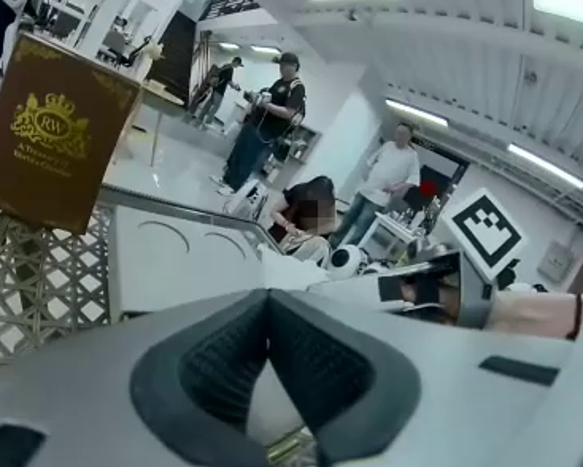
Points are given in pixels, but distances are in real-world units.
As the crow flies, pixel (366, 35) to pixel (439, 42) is 111.5 centimetres.
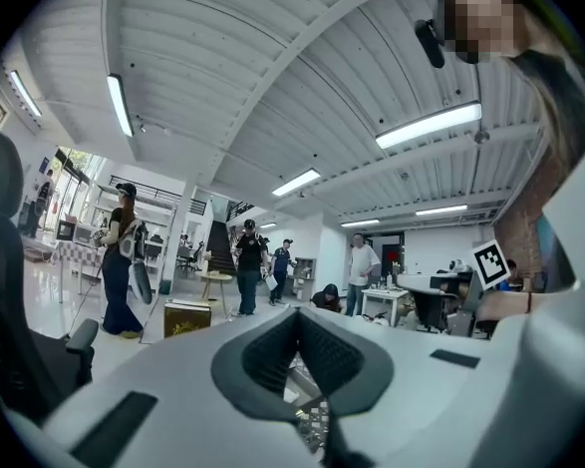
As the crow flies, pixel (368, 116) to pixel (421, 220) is 375.5 centimetres.
